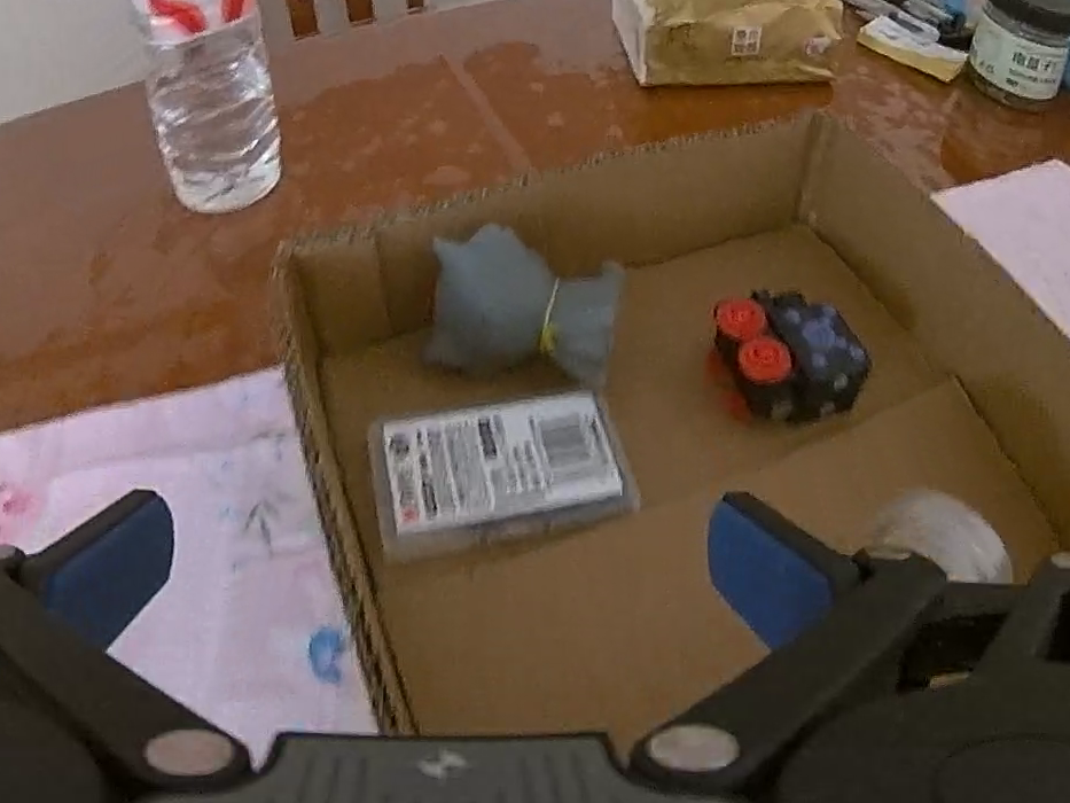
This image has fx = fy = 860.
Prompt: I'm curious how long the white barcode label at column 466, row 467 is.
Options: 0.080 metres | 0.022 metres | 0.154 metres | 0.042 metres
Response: 0.080 metres

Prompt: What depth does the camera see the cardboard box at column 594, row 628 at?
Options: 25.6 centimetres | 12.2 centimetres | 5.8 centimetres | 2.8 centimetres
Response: 25.6 centimetres

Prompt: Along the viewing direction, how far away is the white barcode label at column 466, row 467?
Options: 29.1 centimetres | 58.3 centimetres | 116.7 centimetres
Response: 29.1 centimetres

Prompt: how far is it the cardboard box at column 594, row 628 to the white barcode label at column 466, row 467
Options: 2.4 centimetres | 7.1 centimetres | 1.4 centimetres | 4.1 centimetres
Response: 7.1 centimetres

